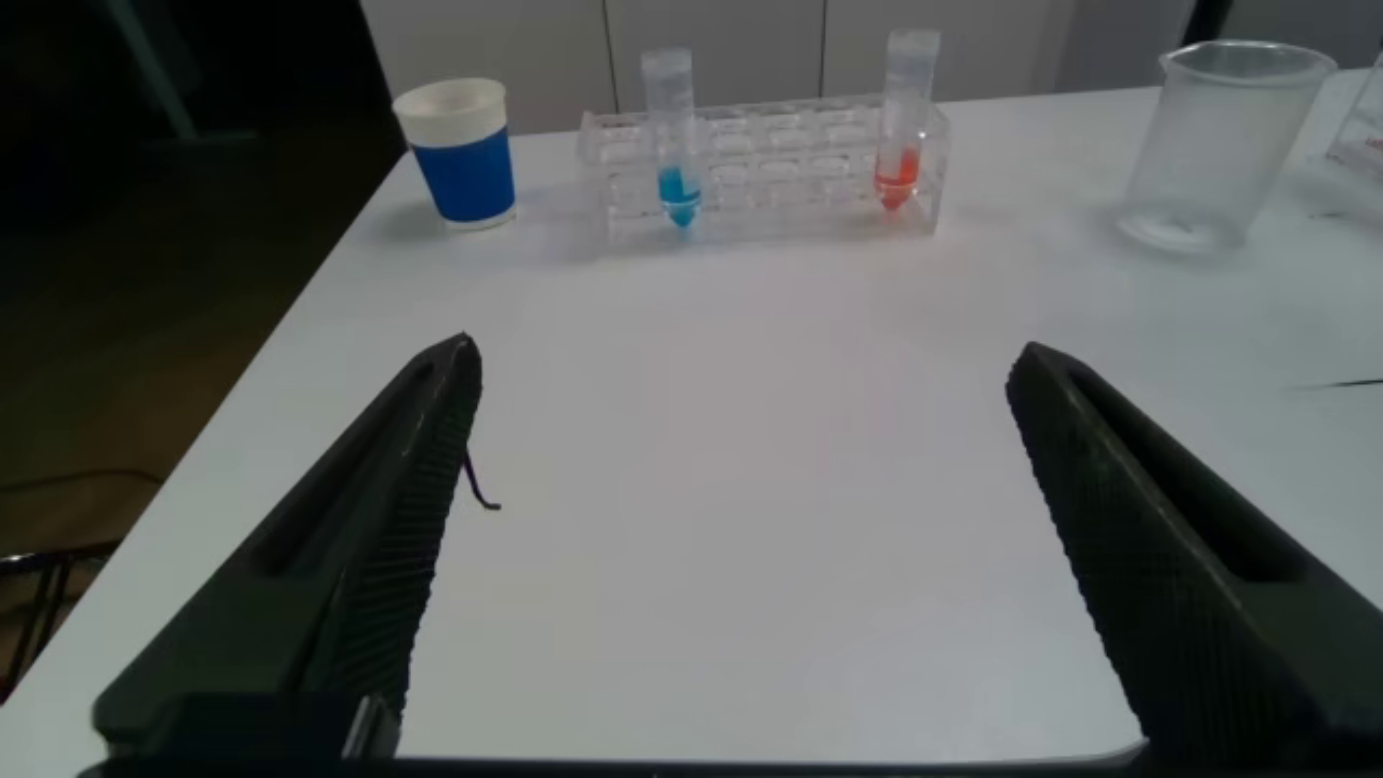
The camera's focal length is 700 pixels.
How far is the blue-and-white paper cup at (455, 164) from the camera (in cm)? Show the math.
True size ≈ 10.9 cm
Opposite edges: (447, 79), (461, 228)
Size in the image = √((461 - 447)² + (228 - 79)²) = 150 px
Distance from the camera = focal length × true size / size in the image = 700 × 10.9 / 150 = 50.9 cm
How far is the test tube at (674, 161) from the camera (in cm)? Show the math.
True size ≈ 10.8 cm
Opposite edges: (665, 51), (680, 225)
Size in the image = √((680 - 665)² + (225 - 51)²) = 175 px
Distance from the camera = focal length × true size / size in the image = 700 × 10.8 / 175 = 43.2 cm
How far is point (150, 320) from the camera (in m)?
1.938
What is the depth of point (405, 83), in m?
1.228
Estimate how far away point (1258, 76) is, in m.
0.398
